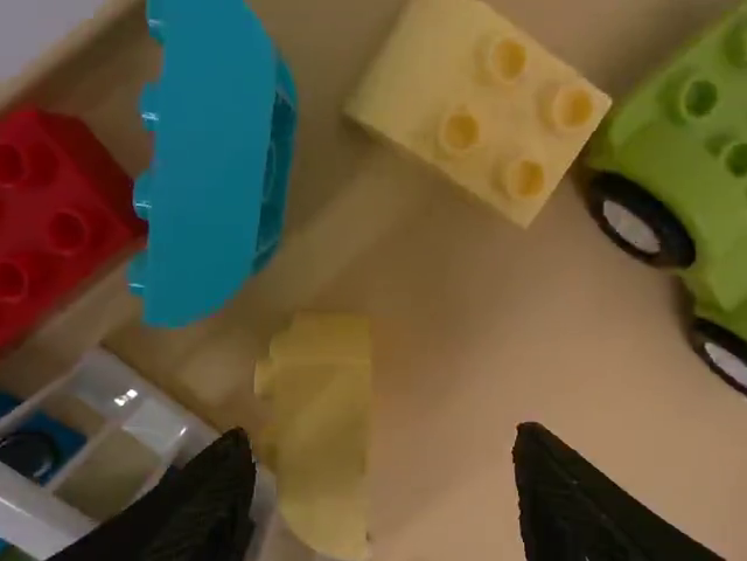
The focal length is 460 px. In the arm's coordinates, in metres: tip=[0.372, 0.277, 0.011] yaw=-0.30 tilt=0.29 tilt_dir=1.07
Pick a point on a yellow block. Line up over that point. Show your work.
Yellow block: at (321, 438)
Going straight down, the gripper lands at: (378, 388)
Gap right in the picture ≈ -0.014 m
Gap up in the picture ≈ 0.001 m
Picture right, in the arm's axes = (cos(yaw), sin(yaw)) = (cos(-0.30), sin(-0.30)) = (0.955, -0.296)
Picture up, in the arm's axes = (-sin(yaw), cos(yaw)) = (0.296, 0.955)
Move = gap right × picture right + gap up × picture up = -0.014 × (0.955, -0.296) + 0.001 × (0.296, 0.955) = (-0.013, 0.005) m
New position = tip + move = (0.372, 0.277) + (-0.013, 0.005) = (0.359, 0.282) m
Distance to move = √((-0.013)² + 0.005²) = 0.014 m
Already lined up (within 0.02 m)? 0.014 < 0.02, so yes
